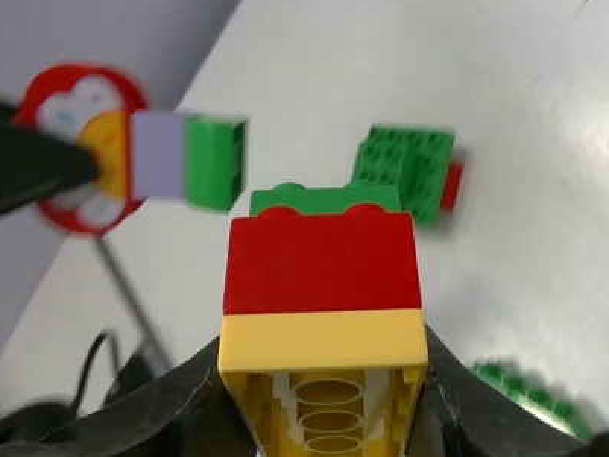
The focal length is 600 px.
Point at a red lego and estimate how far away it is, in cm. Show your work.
Position in the image: (351, 260)
Endpoints: (228, 261), (415, 255)
Span in pixels = sqrt((415 - 228)^2 + (261 - 255)^2) = 187 px
Real span: about 3.1 cm
Distance = focal length * real span / span in pixels = 600 * 3.1 / 187 = 9.9 cm
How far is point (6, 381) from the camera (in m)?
0.69
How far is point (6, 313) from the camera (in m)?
0.69
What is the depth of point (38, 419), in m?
0.46
